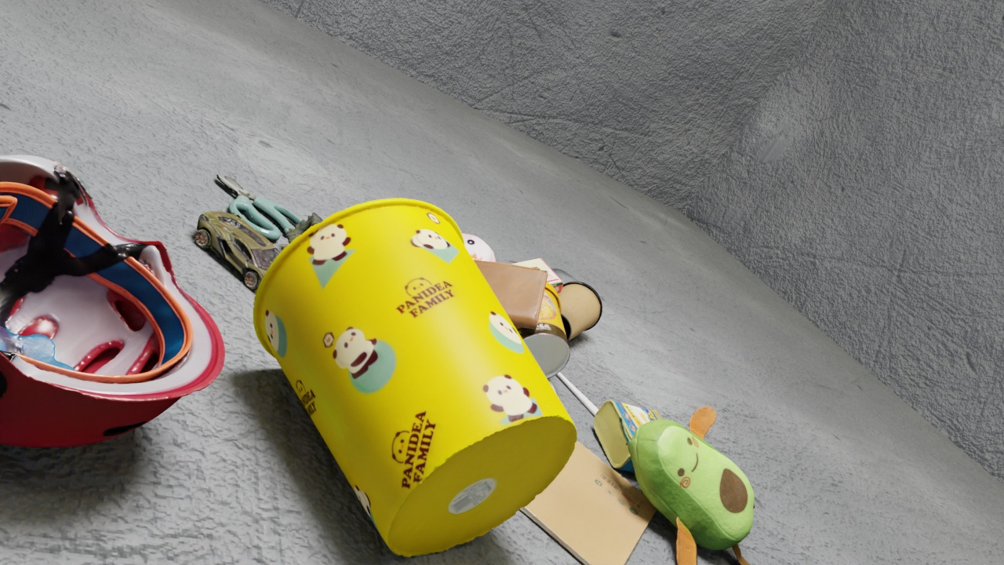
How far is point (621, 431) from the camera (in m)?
0.95
